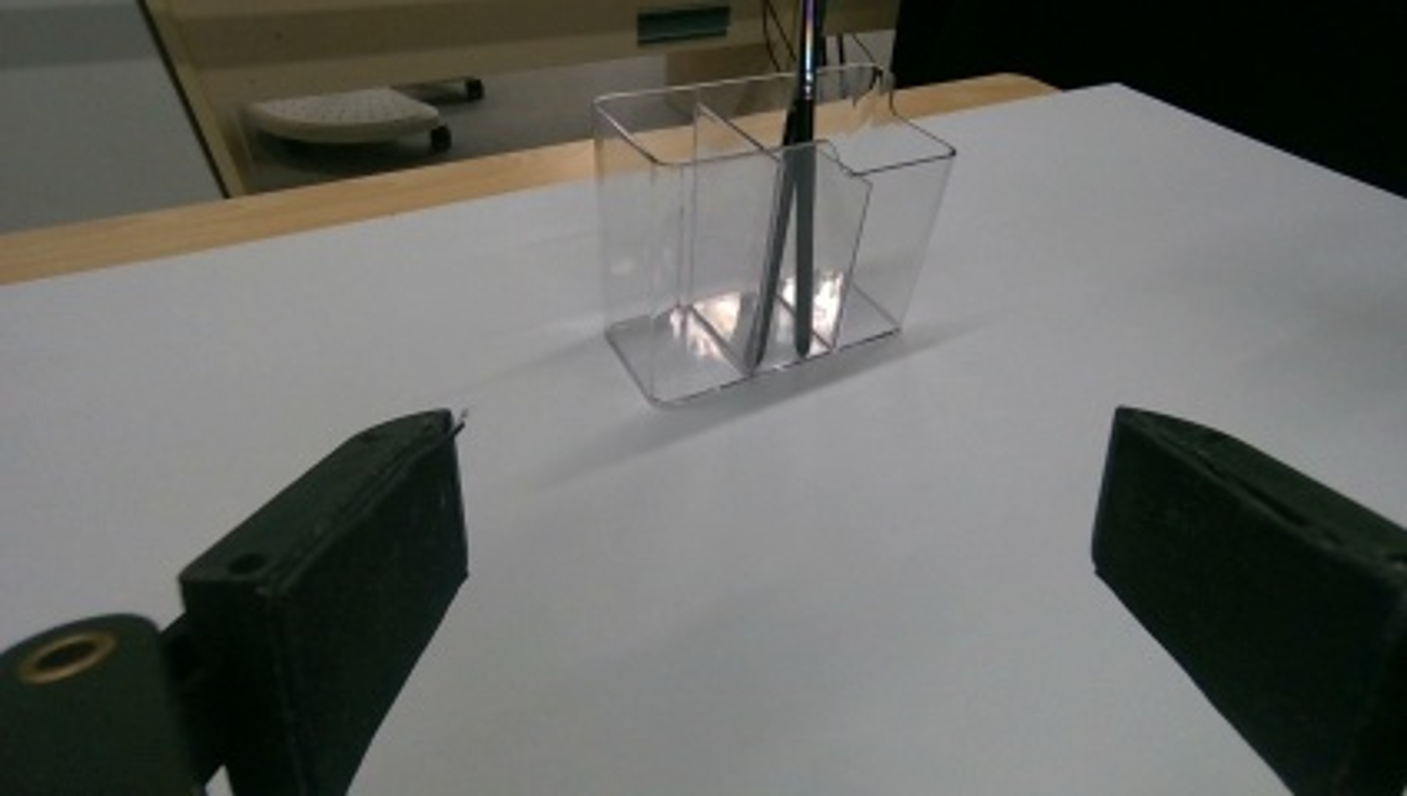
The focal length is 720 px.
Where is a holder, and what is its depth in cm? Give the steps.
Position in the image: (681, 127)
Edges: (760, 76), (795, 363)
Apparent size = sqrt((795 - 760)^2 + (363 - 76)^2) = 289 px
Actual size: about 11.4 cm
Distance = focal length * actual size / apparent size = 720 * 11.4 / 289 = 28.4 cm
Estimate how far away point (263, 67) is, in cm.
118.3
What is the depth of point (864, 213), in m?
0.266
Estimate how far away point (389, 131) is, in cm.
167.9
